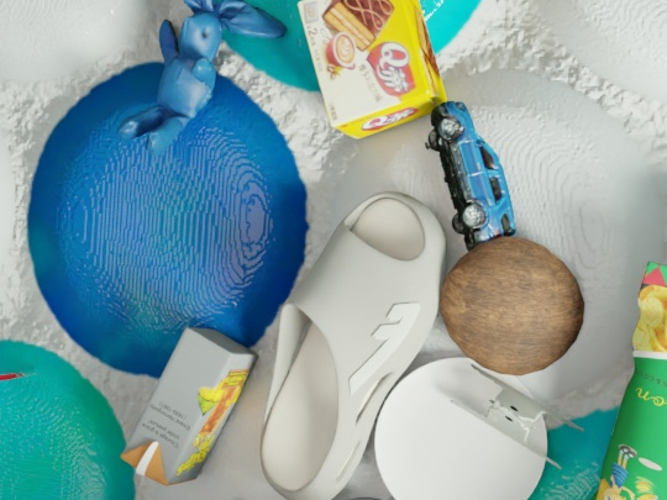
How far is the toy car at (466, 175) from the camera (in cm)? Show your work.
Endpoints: (446, 101), (491, 239)
True size ≈ 11.2 cm
Size in pixels = √((491 − 446)² + (239 − 101)²) = 145 px
Focal length ≈ 1130 px
Distance from the camera = focal length × true size ÷ size in pixels = 1130 × 11.2 ÷ 145 = 87.3 cm
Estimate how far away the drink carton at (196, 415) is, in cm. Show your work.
Endpoints: (225, 335), (152, 480)
True size ≈ 13.5 cm
Size in pixels = √((225 − 152)² + (480 − 335)²) = 162 px
Distance from the camera = focal length × true size ÷ size in pixels = 1130 × 13.5 ÷ 162 = 94.2 cm
